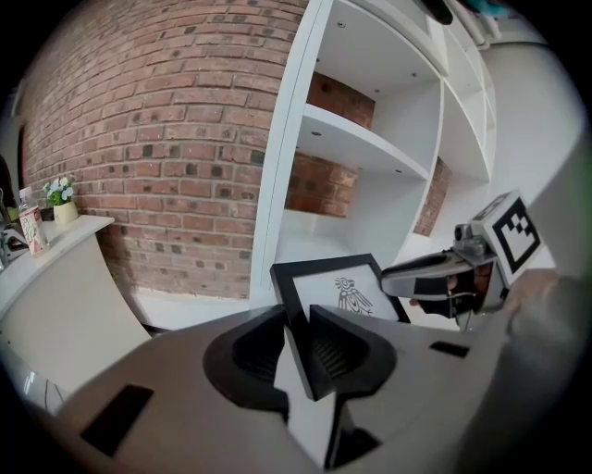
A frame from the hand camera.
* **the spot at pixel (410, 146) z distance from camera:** 22cm
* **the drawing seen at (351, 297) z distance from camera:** 13cm
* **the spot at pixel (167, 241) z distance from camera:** 42cm
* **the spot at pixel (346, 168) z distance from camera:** 48cm
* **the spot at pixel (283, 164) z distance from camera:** 14cm
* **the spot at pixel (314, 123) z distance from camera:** 14cm
